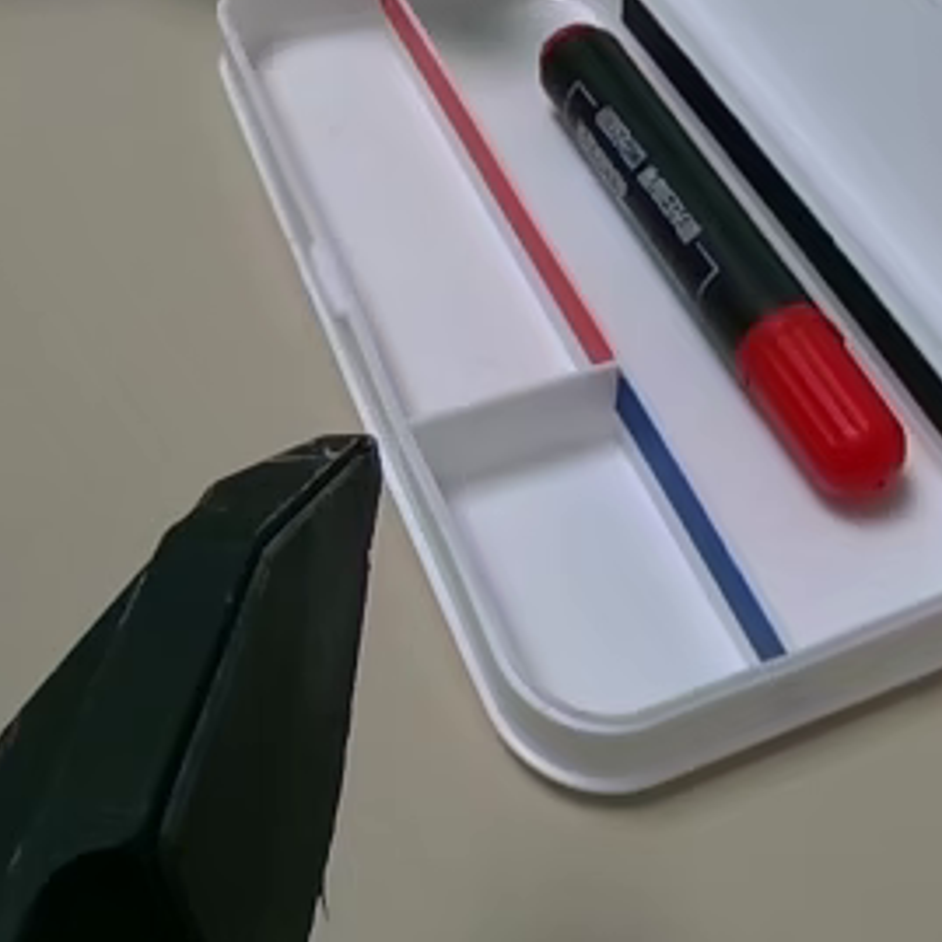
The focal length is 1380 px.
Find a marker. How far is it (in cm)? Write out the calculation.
Location: (744, 292)
Endpoints: (680, 290), (757, 235)
Apparent size = sqrt((757 - 680)^2 + (290 - 235)^2) = 95 px
Real size ≈ 1.7 cm
Depth = focal length * real size / apparent size = 1380 * 1.7 / 95 = 24.7 cm
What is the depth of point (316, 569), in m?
0.101
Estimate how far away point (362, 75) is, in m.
0.294
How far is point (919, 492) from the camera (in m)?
0.222
